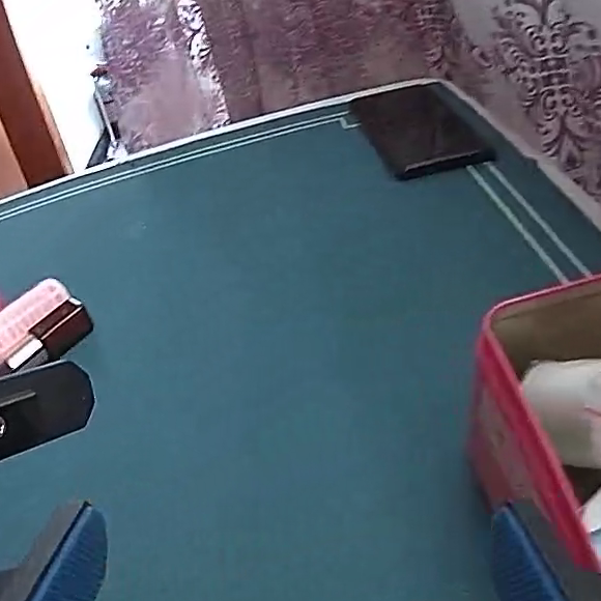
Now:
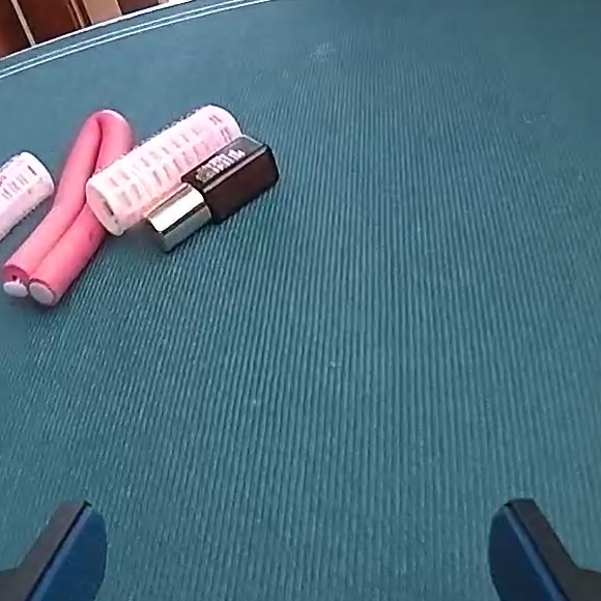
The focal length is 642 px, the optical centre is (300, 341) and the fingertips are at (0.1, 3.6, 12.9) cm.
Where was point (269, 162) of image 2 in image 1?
[85, 316]
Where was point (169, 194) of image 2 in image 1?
[20, 342]
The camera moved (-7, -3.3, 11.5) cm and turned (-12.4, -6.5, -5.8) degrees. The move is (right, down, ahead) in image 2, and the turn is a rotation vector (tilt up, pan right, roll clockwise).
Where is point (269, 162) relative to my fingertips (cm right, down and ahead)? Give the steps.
Same point in image 1: (85, 316)
Lens distortion: too large to triangulate
Depth by eye ≈ 25.7 cm
Right of the camera ≈ -1.2 cm
Down from the camera ≈ -7.4 cm
Offset = (right, down, depth) − fingertips = (-1.2, -7.4, 25.7) − (0.1, 3.6, 12.9) = (-1.3, -11.0, 12.8) cm
Between the fingers? no
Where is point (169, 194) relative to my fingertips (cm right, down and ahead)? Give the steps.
Same point in image 1: (20, 342)
Lens distortion: too large to triangulate
Depth by eye ≈ 25.3 cm
Right of the camera ≈ -5.3 cm
Down from the camera ≈ -6.0 cm
Offset = (right, down, depth) − fingertips = (-5.3, -6.0, 25.3) − (0.1, 3.6, 12.9) = (-5.4, -9.6, 12.4) cm
Between the fingers? no
